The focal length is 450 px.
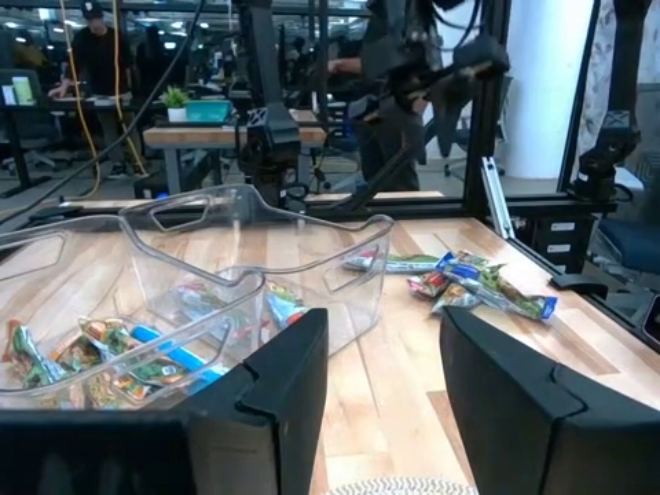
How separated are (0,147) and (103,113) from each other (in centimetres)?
136.5

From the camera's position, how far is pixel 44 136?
13.140 ft

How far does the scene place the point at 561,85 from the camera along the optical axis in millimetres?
3212

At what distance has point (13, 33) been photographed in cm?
377.6

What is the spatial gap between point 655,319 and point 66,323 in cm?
57.9

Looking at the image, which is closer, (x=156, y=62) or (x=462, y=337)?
(x=462, y=337)

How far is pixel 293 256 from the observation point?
630mm

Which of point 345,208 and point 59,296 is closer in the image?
point 59,296

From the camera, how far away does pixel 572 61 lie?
311.0 cm

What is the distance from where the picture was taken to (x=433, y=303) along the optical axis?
0.496 metres

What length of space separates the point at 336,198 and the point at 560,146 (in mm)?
3100

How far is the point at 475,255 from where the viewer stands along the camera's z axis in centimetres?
57.4

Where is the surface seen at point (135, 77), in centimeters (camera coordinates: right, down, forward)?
(-162.1, -141.7, 377.0)

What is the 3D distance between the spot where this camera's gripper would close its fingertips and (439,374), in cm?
29.5

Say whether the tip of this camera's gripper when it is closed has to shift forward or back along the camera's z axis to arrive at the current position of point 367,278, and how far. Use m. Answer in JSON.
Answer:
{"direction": "forward", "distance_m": 0.302}

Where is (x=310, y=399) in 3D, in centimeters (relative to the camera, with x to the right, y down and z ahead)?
(-0.4, 2.8, 8.1)

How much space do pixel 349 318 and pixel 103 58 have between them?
4.101 metres

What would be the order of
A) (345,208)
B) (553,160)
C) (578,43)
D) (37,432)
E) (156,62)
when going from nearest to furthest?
(37,432) → (345,208) → (578,43) → (553,160) → (156,62)

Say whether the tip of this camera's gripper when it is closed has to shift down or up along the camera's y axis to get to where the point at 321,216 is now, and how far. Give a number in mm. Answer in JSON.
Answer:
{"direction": "up", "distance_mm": 73}

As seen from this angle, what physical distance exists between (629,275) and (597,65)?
1808 mm

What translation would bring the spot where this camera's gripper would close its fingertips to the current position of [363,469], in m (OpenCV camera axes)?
(0.008, 0.126, 0.180)

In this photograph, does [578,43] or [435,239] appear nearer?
[435,239]

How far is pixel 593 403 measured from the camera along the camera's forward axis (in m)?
0.059

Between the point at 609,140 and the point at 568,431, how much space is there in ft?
2.901

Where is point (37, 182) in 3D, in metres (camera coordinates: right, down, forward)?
(-2.601, -0.581, 4.042)

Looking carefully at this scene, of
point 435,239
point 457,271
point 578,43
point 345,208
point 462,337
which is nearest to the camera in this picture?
point 462,337

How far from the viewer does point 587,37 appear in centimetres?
290.9
